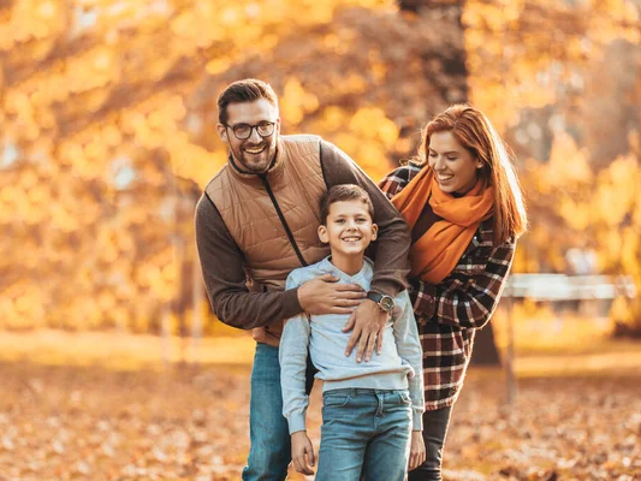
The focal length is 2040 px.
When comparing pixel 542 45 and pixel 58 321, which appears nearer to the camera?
pixel 542 45

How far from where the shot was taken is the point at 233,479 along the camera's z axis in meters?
12.4

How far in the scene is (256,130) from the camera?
271 inches

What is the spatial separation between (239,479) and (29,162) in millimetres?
12213

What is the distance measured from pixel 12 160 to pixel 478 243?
56.0 ft

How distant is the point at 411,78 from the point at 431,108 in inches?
24.6

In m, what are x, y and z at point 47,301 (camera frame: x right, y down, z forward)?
(-3.50, 0.78, 26.12)

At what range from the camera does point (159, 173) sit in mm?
25981

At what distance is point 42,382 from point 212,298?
1618cm

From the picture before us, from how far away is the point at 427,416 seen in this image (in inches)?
304

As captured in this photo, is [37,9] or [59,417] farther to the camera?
[37,9]

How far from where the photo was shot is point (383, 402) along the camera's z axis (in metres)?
6.78

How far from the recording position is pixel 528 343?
3316 cm

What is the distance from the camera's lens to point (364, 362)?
6.83 meters

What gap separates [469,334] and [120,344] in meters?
26.2

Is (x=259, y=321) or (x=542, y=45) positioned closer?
(x=259, y=321)

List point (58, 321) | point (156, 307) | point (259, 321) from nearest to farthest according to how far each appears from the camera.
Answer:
point (259, 321)
point (156, 307)
point (58, 321)

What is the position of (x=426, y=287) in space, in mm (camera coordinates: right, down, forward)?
(392, 176, 7547)

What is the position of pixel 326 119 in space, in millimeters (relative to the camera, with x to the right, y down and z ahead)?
(64, -1283, 21641)

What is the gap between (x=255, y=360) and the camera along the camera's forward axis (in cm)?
744

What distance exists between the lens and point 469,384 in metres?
22.2

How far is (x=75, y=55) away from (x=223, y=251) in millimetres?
16486

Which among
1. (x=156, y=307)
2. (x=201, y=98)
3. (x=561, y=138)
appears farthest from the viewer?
(x=561, y=138)
